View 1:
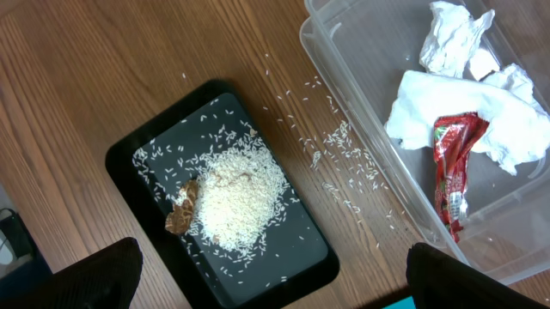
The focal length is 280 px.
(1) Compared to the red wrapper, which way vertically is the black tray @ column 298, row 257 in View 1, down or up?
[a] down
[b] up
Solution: a
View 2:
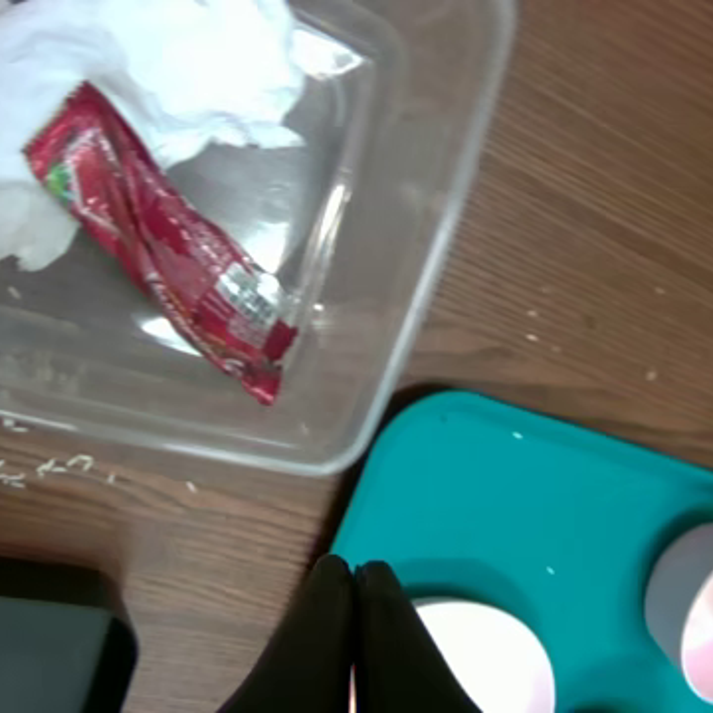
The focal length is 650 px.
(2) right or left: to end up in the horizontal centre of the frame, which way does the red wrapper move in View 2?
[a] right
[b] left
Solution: a
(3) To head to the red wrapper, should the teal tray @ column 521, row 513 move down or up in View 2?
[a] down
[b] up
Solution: b
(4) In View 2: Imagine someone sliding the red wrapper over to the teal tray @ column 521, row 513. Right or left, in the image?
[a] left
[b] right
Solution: b
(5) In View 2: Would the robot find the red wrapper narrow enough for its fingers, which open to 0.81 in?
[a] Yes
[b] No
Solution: b
